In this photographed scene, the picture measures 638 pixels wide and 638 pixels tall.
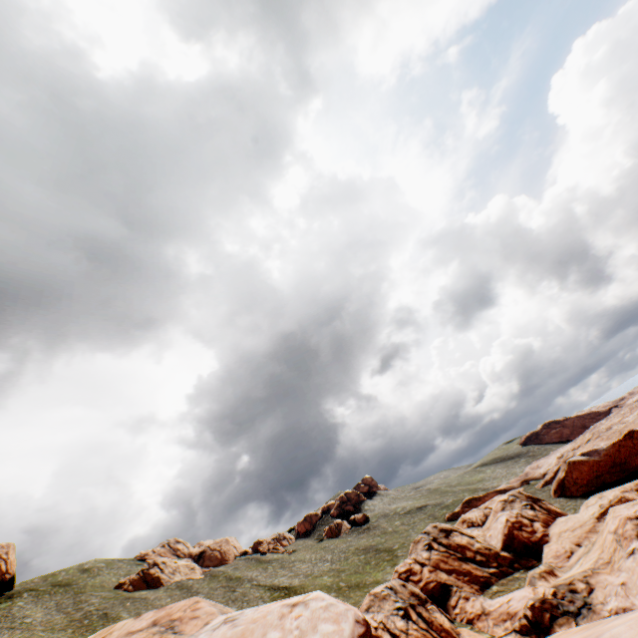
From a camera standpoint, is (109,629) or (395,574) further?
(395,574)

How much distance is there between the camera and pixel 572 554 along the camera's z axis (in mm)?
39000

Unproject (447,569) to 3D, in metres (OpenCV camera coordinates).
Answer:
(17.20, 33.67, 42.84)

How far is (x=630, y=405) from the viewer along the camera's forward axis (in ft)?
258

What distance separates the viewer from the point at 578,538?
40531 mm

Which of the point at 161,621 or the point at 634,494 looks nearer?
the point at 161,621

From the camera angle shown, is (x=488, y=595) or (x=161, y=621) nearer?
(x=161, y=621)

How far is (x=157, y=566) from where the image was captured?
73.2 meters

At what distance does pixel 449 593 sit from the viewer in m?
40.1

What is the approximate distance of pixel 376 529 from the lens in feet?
258

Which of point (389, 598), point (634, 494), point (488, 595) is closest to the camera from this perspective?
point (389, 598)

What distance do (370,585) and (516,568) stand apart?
74.8 feet

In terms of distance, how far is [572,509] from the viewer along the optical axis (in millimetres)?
53312

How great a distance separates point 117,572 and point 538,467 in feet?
353

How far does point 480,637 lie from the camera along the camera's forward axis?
32.0 m

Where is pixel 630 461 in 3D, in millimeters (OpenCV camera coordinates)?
(54535, 24868, 55844)

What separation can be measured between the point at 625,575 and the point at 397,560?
39.2 metres

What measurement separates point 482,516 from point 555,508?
42.9 feet

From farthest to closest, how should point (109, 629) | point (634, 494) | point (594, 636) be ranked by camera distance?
point (634, 494)
point (109, 629)
point (594, 636)

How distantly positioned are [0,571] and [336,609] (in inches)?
3878

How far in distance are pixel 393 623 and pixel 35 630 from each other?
62698 millimetres

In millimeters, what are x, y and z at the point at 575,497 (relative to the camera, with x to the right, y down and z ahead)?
(45641, 31816, 56719)

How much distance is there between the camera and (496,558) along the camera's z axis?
43594mm
